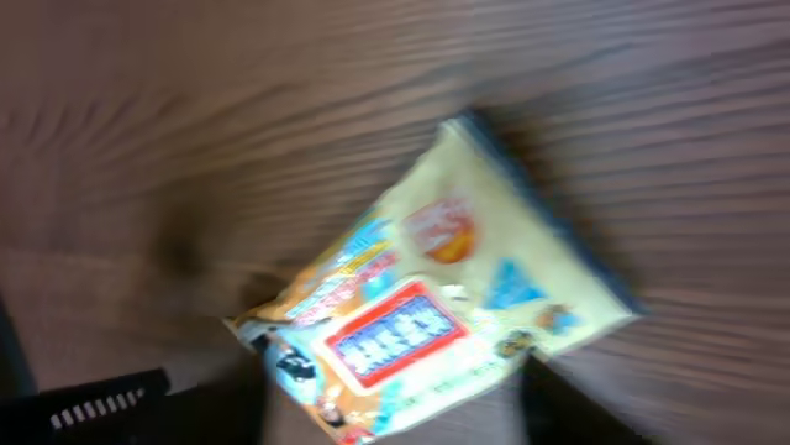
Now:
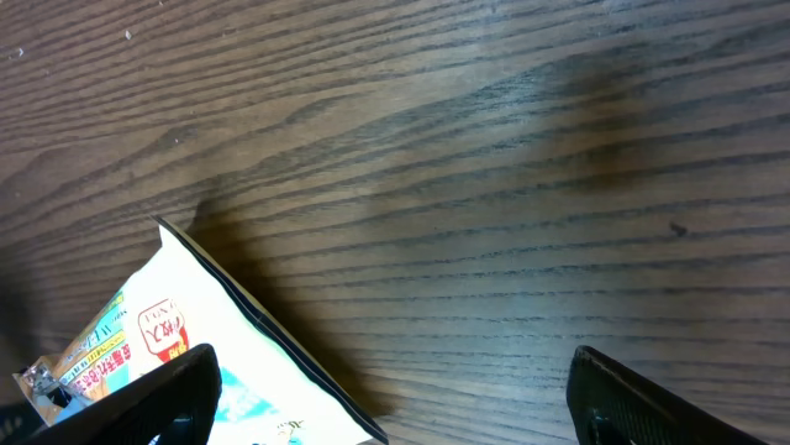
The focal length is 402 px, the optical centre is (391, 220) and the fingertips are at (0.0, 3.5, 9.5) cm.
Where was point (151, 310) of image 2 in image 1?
[418, 214]
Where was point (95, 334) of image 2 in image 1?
[344, 251]
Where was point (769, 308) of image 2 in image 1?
out of view
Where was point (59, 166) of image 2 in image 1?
[295, 97]
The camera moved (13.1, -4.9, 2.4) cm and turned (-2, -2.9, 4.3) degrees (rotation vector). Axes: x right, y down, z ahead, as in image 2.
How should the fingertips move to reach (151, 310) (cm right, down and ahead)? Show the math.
In image 1: (418, 214)
Lens distortion: small
With the camera's turn undone = (418, 214) rotated by (2, 2.9, -4.3) degrees = (437, 197)
Shift in x = 437 − 151 = 286 px
Pixels from centre = 437 − 391 = 46 px
Depth = (focal length × move right − pixels from centre × move ahead) / shift = (402 × 13.1 − 46 × 2.4) / 286 = (5266.2 − 110.4) / 286 = 5155.8 / 286 = 18.0 cm
Right of the camera ≈ -10.9 cm
Down from the camera ≈ 4.1 cm
Offset = (right, down, depth) − fingertips = (-10.9, 4.1, 18.0) − (0.0, 3.5, 9.5) = (-10.9, 0.6, 8.5) cm
Between the fingers? no
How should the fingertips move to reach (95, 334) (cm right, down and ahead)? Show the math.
In image 1: (344, 251)
Lens distortion: small
With the camera's turn undone = (344, 251) rotated by (2, 2.9, -4.3) degrees = (366, 239)
Shift in x = 366 − 95 = 271 px
Pixels from centre = 366 − 391 = -25 px
Depth = (focal length × move right − pixels from centre × move ahead) / shift = (402 × 13.1 − (-25) × 2.4) / 271 = (5266.2 − (-60)) / 271 = 5326.2 / 271 = 19.7 cm
Right of the camera ≈ -14.7 cm
Down from the camera ≈ 5.6 cm
Offset = (right, down, depth) − fingertips = (-14.7, 5.6, 19.7) − (0.0, 3.5, 9.5) = (-14.7, 2.1, 10.2) cm
Between the fingers? no
